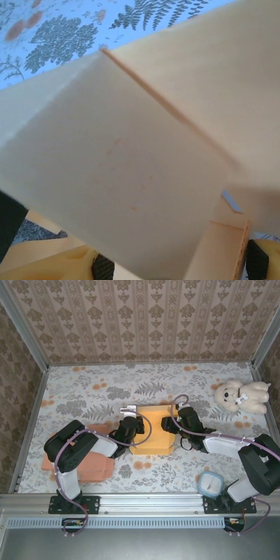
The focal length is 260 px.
| sideways alignment to the box at 162,160 (centimeters; count left as positive) | 0.5 |
